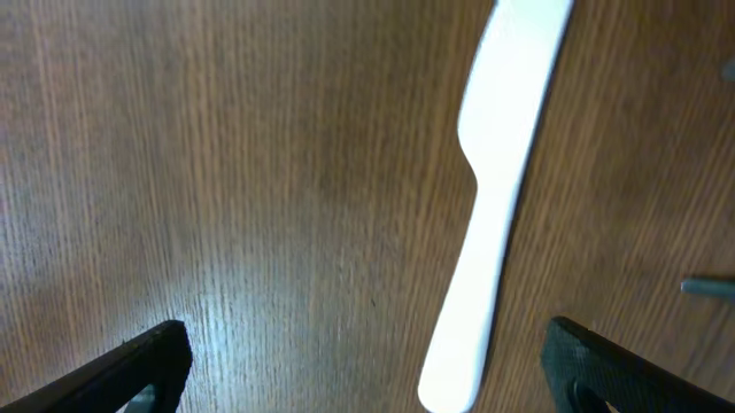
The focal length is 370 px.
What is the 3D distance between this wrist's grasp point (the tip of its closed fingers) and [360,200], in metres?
0.05

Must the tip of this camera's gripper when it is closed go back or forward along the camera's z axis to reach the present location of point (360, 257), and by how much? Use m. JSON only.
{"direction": "forward", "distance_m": 0.037}

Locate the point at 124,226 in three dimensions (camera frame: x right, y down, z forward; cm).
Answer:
(-8.8, 0.7, 13.4)

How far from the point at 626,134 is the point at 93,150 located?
6.83 inches

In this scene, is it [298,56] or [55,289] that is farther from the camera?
[55,289]

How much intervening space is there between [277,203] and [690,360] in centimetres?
16.2

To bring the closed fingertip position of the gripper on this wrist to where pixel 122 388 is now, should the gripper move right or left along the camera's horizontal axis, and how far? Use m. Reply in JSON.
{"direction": "left", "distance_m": 0.046}

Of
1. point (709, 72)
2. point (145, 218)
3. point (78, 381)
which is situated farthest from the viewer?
point (145, 218)

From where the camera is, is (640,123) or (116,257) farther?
(116,257)

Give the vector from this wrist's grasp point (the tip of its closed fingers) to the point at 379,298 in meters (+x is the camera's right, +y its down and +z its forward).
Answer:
(0.005, 0.000, 0.042)

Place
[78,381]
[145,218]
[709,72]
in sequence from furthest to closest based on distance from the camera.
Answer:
[145,218]
[709,72]
[78,381]

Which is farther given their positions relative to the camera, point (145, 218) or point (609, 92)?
point (145, 218)

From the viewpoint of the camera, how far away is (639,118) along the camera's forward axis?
11.2 centimetres

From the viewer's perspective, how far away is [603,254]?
0.413 ft

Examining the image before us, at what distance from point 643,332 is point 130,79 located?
0.20m

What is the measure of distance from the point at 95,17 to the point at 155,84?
25mm

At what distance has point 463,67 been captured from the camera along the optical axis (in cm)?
11.1

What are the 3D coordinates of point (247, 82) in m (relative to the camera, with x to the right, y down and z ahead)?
(-0.038, -0.039, 0.116)

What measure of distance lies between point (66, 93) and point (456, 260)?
14.1cm

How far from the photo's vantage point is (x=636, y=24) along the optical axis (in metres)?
0.10

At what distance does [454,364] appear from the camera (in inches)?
5.42

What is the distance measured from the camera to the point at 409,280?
134 millimetres

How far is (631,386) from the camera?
0.213ft

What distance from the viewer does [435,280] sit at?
13.3 centimetres

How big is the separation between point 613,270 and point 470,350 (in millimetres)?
57

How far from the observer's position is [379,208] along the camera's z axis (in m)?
0.13

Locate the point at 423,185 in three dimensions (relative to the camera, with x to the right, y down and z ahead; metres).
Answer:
(0.018, -0.007, 0.123)
